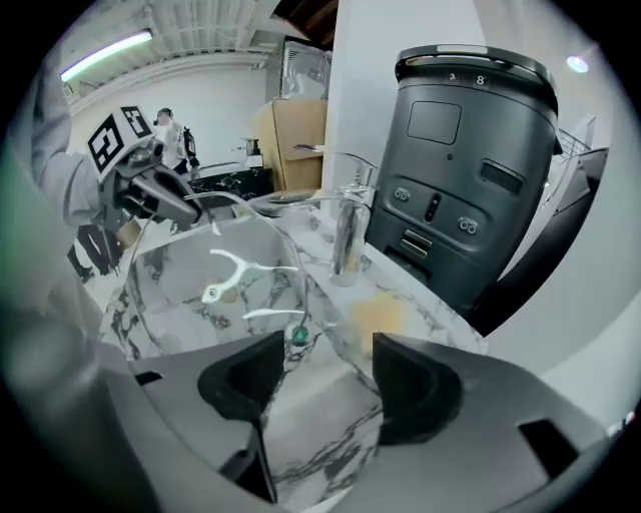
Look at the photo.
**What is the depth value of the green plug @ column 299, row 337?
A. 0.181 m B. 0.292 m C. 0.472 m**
B

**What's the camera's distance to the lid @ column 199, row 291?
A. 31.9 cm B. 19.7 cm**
A

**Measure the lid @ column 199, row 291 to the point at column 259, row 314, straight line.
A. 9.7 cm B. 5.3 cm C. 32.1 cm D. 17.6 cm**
D

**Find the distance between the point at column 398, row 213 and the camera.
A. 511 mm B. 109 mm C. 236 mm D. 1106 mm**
A

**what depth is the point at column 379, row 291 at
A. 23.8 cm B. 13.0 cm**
A

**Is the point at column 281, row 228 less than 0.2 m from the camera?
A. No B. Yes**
A

